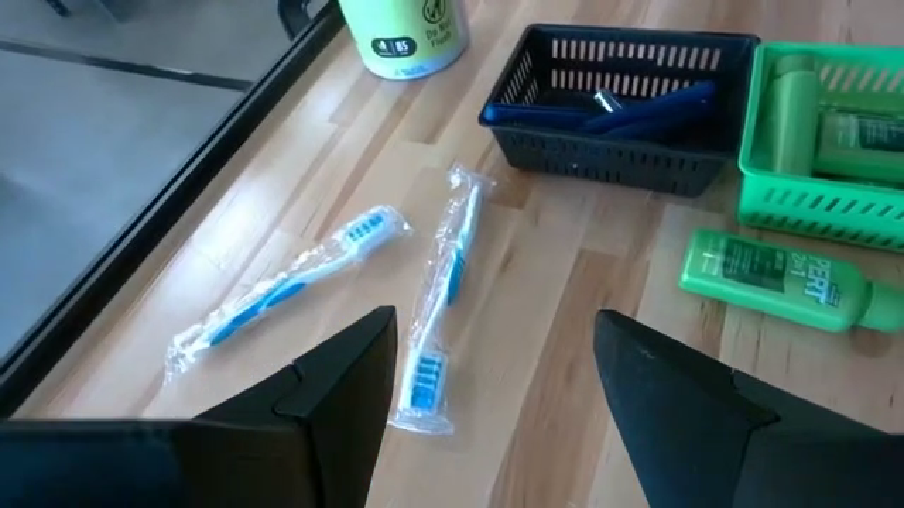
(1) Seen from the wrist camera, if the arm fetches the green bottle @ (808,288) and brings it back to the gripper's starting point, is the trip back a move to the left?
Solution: yes
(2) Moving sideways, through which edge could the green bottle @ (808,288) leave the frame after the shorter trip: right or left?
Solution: right
